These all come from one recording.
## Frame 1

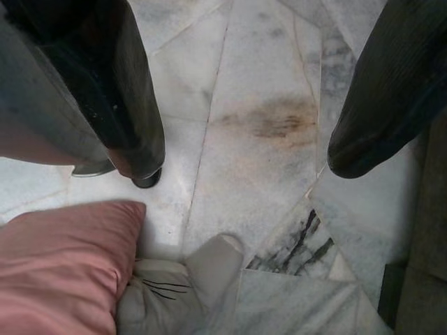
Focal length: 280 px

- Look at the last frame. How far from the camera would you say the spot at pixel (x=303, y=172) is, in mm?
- 635 millimetres
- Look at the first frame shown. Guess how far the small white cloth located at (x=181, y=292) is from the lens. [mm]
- 491 millimetres
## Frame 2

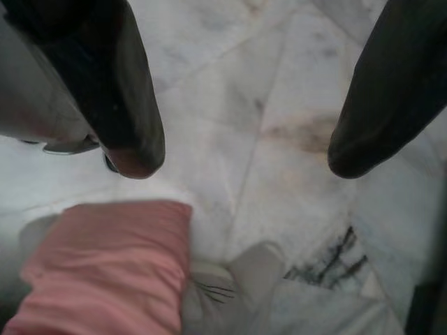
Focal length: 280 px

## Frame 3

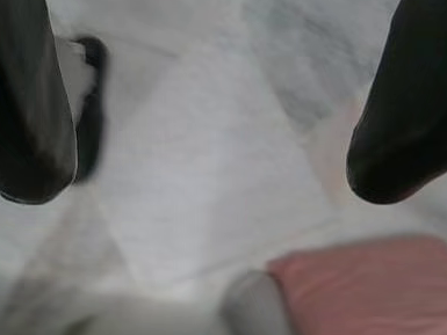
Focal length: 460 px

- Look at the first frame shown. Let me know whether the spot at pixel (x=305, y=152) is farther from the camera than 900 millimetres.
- no
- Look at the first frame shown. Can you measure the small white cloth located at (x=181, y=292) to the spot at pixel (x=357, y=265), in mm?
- 419 millimetres
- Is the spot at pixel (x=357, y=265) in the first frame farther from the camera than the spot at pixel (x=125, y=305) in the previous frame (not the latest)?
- yes
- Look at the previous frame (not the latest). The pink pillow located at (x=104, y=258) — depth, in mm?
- 422 millimetres
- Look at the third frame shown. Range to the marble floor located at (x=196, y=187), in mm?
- 628 millimetres
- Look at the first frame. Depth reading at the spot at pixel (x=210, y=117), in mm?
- 623 millimetres
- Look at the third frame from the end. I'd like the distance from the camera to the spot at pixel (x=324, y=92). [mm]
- 650 millimetres
